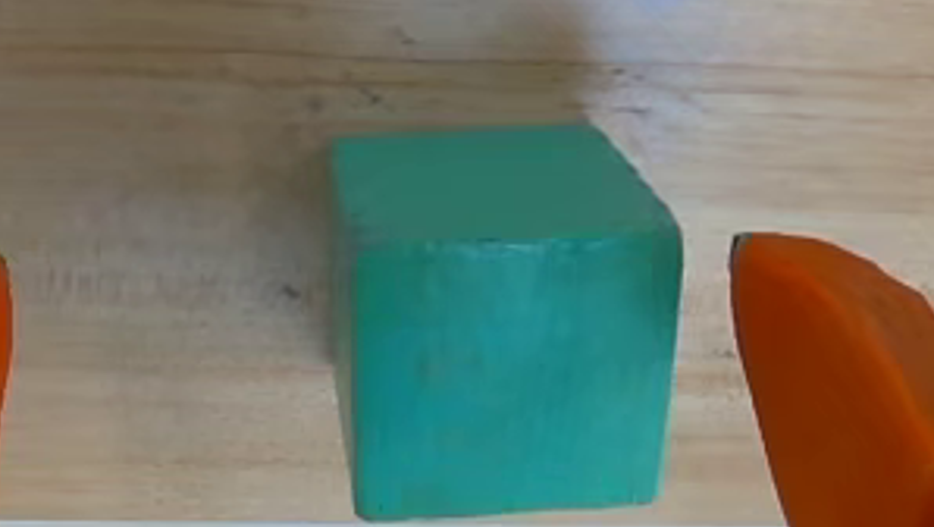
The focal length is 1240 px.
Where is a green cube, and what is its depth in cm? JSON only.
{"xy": [506, 258], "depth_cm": 14.9}
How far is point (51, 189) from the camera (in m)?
0.185
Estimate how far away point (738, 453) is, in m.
0.210
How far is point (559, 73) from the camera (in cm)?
18.2
